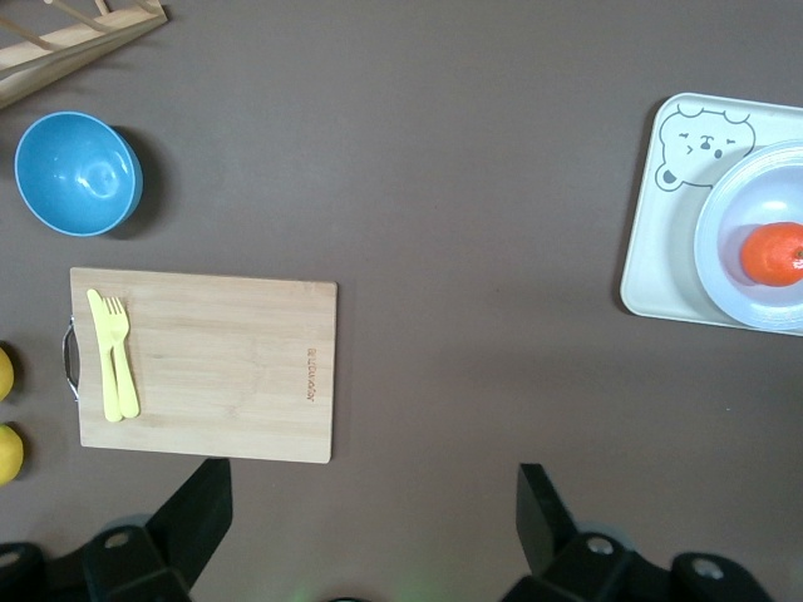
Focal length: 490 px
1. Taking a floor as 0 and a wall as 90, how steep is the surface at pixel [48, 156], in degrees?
41°.
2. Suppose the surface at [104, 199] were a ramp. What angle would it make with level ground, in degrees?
13°.
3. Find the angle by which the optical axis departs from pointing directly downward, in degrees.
9°.
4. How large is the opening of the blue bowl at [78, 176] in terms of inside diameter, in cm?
12 centimetres.
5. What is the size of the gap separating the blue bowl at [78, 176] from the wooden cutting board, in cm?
5 centimetres.
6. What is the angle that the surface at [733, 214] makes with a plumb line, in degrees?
89°.
